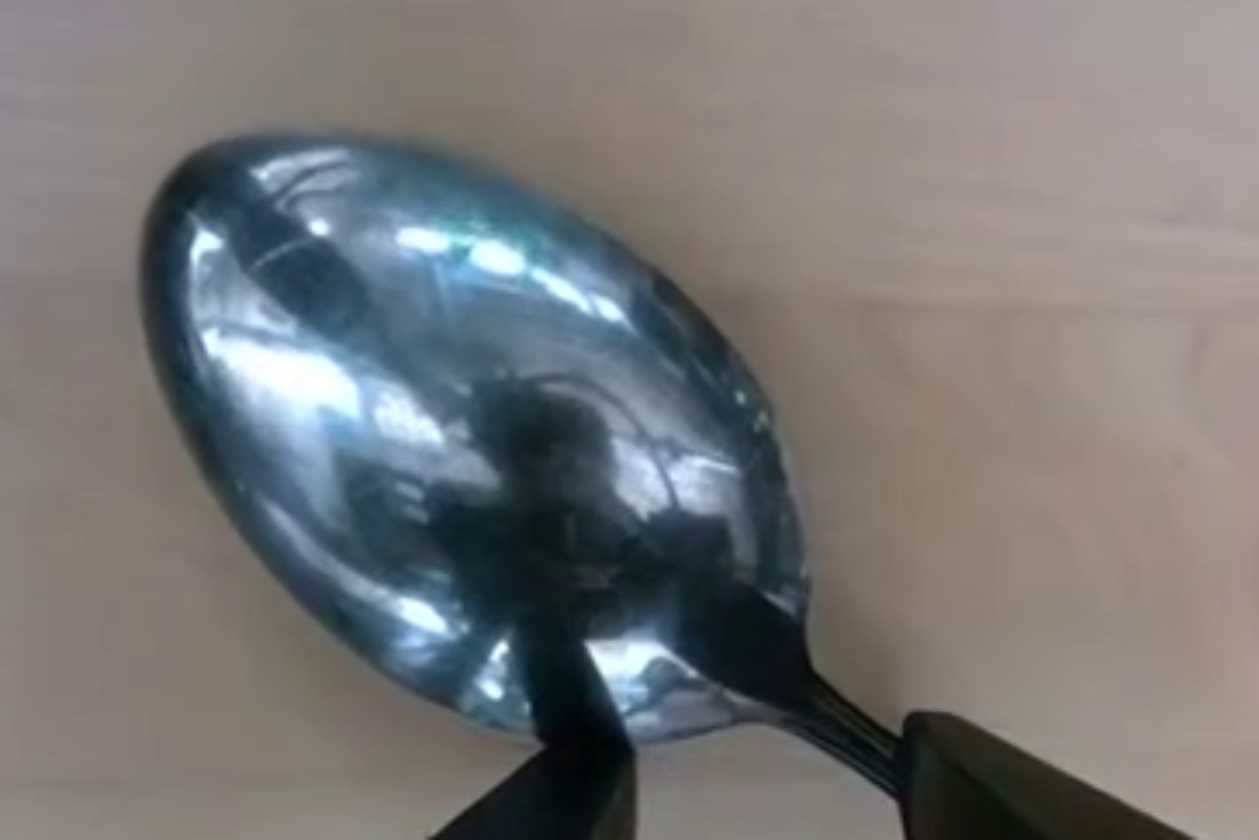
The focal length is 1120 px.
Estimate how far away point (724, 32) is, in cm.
9.2
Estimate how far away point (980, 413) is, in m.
0.106
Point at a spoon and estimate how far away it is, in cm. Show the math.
Pixel: (475, 413)
Edges: (197, 153), (769, 725)
Size in pixels = √((769 - 197)² + (725 - 153)²) = 809 px
Real size ≈ 6.7 cm
Depth = focal length × real size / size in pixels = 1120 × 6.7 / 809 = 9.3 cm
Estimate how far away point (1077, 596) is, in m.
0.114
